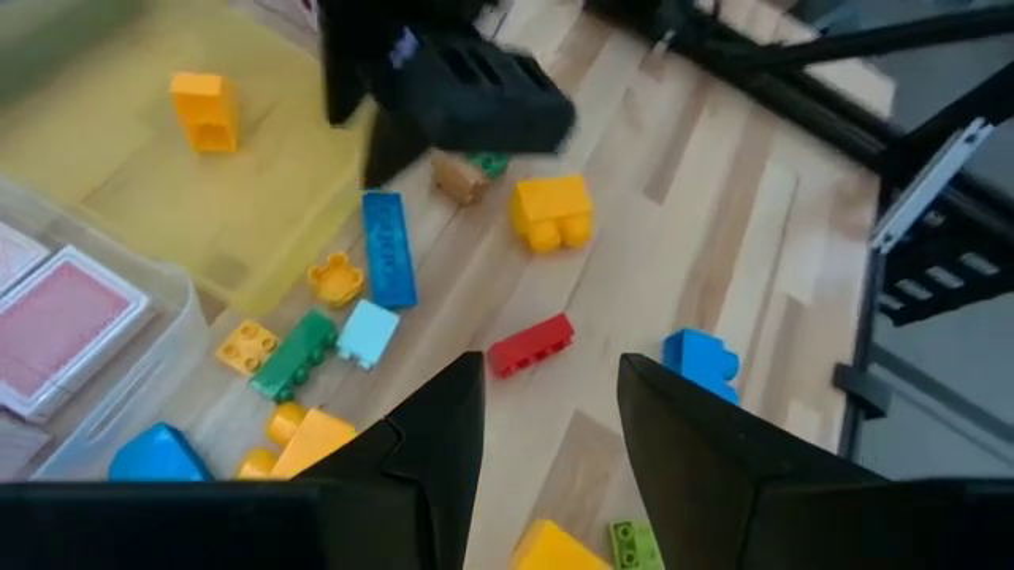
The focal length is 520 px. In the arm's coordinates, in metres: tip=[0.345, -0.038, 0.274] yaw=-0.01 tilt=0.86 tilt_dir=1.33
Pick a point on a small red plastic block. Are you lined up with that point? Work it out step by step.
Small red plastic block: at (541, 341)
Spot straight below the gripper: (419, 501)
Gap right in the picture ~ 0.077 m
Gap up in the picture ~ 0.111 m
Picture right, in the arm's axes = (cos(yaw), sin(yaw)) = (cos(-0.01), sin(-0.01)) = (1.000, -0.010)
Picture up, in the arm's axes = (-sin(yaw), cos(yaw)) = (0.010, 1.000)
Move = gap right * picture right + gap up * picture up = 0.077 * (1.000, -0.010) + 0.111 * (0.010, 1.000) = (0.078, 0.110) m
New position = tip + move = (0.345, -0.038) + (0.078, 0.110) = (0.423, 0.072) m
Length of the move = sqrt(0.078**2 + 0.110**2) = 0.135 m
Lined up (within 0.02 m)? 0.135 >= 0.02, so no
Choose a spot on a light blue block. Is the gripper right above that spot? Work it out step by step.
Light blue block: at (371, 325)
Spot straight below the gripper: (419, 501)
Gap right in the picture ~ -0.047 m
Gap up in the picture ~ 0.116 m
Picture right, in the arm's axes = (cos(yaw), sin(yaw)) = (cos(-0.01), sin(-0.01)) = (1.000, -0.010)
Picture up, in the arm's axes = (-sin(yaw), cos(yaw)) = (0.010, 1.000)
Move = gap right * picture right + gap up * picture up = -0.047 * (1.000, -0.010) + 0.116 * (0.010, 1.000) = (-0.046, 0.116) m
New position = tip + move = (0.345, -0.038) + (-0.046, 0.116) = (0.299, 0.078) m
Length of the move = sqrt((-0.046)**2 + 0.116**2) = 0.125 m
Lined up (within 0.02 m)? 0.125 >= 0.02, so no
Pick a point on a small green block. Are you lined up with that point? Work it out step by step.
Small green block: at (301, 353)
Spot straight below the gripper: (419, 501)
Gap right in the picture ~ -0.089 m
Gap up in the picture ~ 0.085 m
Picture right, in the arm's axes = (cos(yaw), sin(yaw)) = (cos(-0.01), sin(-0.01)) = (1.000, -0.010)
Picture up, in the arm's axes = (-sin(yaw), cos(yaw)) = (0.010, 1.000)
Move = gap right * picture right + gap up * picture up = -0.089 * (1.000, -0.010) + 0.085 * (0.010, 1.000) = (-0.088, 0.086) m
New position = tip + move = (0.345, -0.038) + (-0.088, 0.086) = (0.257, 0.048) m
Length of the move = sqrt((-0.088)**2 + 0.086**2) = 0.123 m
Lined up (within 0.02 m)? 0.123 >= 0.02, so no
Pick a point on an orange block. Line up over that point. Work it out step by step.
Orange block: at (202, 92)
Spot straight below the gripper: (419, 501)
Gap right in the picture ~ -0.182 m
Gap up in the picture ~ 0.252 m
Picture right, in the arm's axes = (cos(yaw), sin(yaw)) = (cos(-0.01), sin(-0.01)) = (1.000, -0.010)
Picture up, in the arm's axes = (-sin(yaw), cos(yaw)) = (0.010, 1.000)
Move = gap right * picture right + gap up * picture up = -0.182 * (1.000, -0.010) + 0.252 * (0.010, 1.000) = (-0.179, 0.254) m
New position = tip + move = (0.345, -0.038) + (-0.179, 0.254) = (0.166, 0.216) m
Length of the move = sqrt((-0.179)**2 + 0.254**2) = 0.311 m
Lined up before moving (within 0.02 m)? 0.311 >= 0.02, so no
